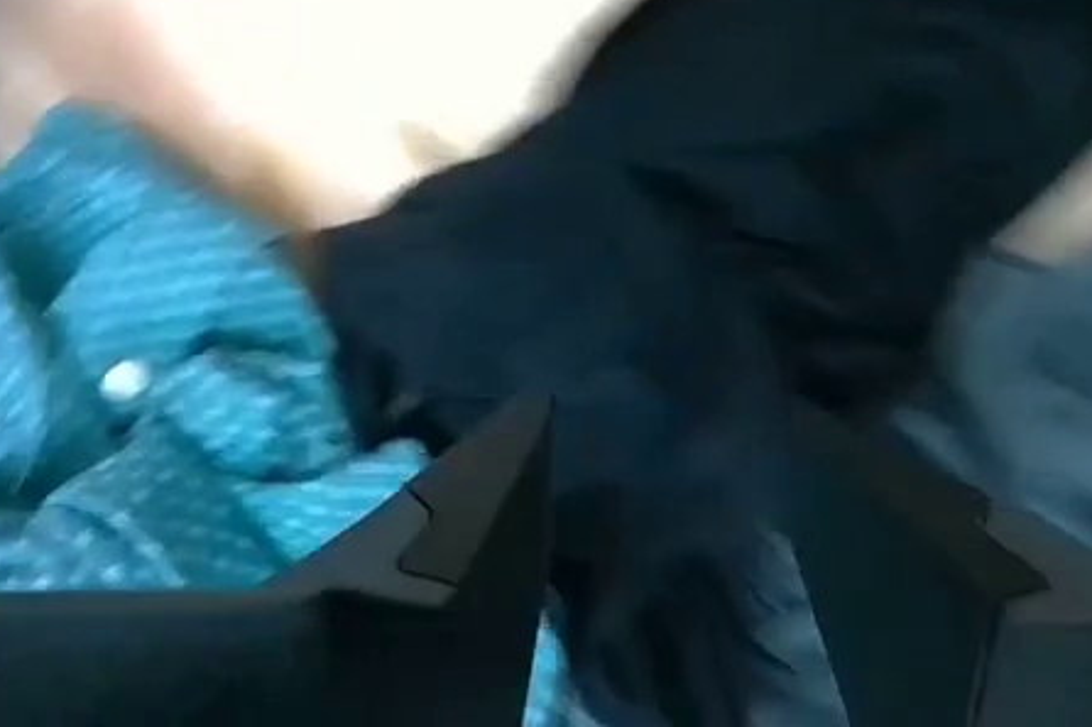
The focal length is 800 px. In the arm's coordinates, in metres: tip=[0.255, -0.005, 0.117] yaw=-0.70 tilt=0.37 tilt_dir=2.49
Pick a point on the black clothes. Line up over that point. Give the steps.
Black clothes: pixel (792, 165)
Where the gripper would land: (788, 228)
Offset right in the picture ≈ 0.000 m
Offset up in the picture ≈ 0.016 m
Picture right, in the arm's axes = (cos(yaw), sin(yaw)) = (cos(-0.70), sin(-0.70)) = (0.765, -0.644)
Picture up, in the arm's axes = (-sin(yaw), cos(yaw)) = (0.644, 0.765)
Move = offset right × picture right + offset up × picture up = 0.000 × (0.765, -0.644) + 0.016 × (0.644, 0.765) = (0.010, 0.012) m
Target = tip + move = (0.255, -0.005) + (0.010, 0.012) = (0.265, 0.007) m
Length of the move = √(0.010² + 0.012²) = 0.016 m
Already lined up (within 0.02 m)? 0.016 < 0.02, so yes
